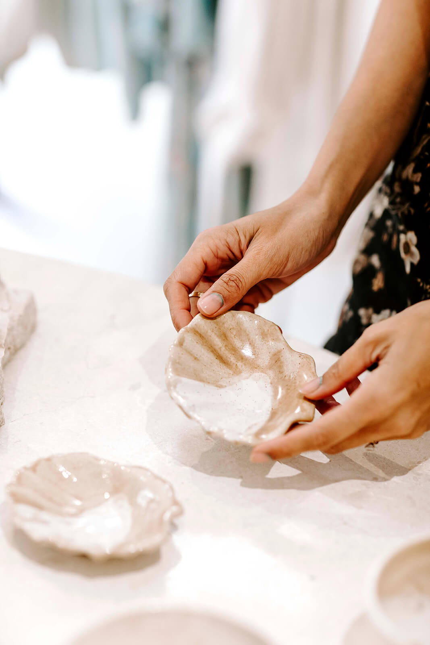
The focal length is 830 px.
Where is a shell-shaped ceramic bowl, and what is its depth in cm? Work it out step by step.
Pixel: (91, 506)
Opposite edges: (7, 494), (178, 514)
Apparent size = √((178 − 7)² + (514 − 494)²) = 172 px
True size ≈ 10.2 cm
Distance = focal length × true size ÷ apparent size = 830 × 10.2 ÷ 172 = 49.2 cm
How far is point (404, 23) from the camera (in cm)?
70.9
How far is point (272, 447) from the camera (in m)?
0.515
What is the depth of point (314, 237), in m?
0.699
